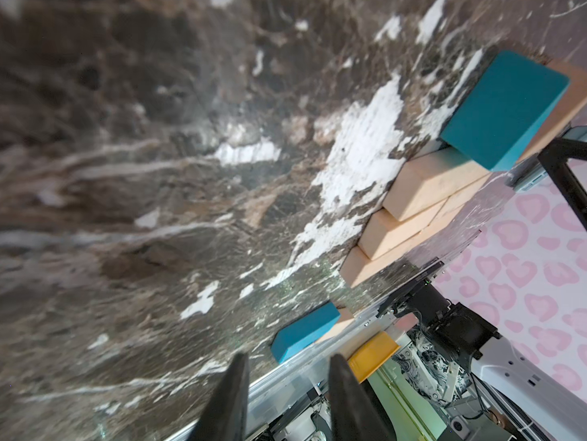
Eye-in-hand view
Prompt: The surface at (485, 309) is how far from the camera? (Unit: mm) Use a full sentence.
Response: From the lens, the surface at (485, 309) is about 754 millimetres away.

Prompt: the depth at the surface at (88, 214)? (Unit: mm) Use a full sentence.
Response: In camera coordinates, the surface at (88, 214) has a depth of 59 millimetres.

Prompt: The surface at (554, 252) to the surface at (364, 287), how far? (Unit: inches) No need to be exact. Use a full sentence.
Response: distance from the surface at (554, 252) to the surface at (364, 287) is roughly 24 inches

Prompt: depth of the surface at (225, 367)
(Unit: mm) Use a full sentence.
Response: The camera is separated from the surface at (225, 367) by 194 millimetres.

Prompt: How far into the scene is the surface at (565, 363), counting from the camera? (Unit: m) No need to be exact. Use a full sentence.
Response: Looking through the camera, the surface at (565, 363) is about 0.64 metres away.

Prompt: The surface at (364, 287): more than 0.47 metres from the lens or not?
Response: no

